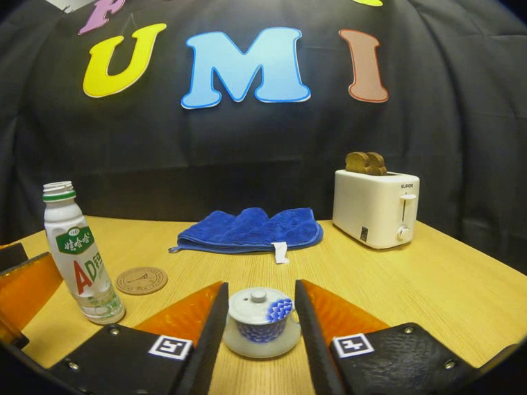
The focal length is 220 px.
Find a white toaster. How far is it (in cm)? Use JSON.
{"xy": [375, 199], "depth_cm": 38.1}
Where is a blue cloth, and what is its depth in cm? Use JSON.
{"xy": [228, 234], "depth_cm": 44.6}
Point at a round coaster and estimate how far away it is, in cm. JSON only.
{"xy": [138, 281], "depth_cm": 29.1}
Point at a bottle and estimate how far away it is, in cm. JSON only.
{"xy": [73, 250], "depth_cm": 15.4}
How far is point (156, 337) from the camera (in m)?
0.065
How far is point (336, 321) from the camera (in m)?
0.084
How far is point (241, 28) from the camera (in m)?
0.558
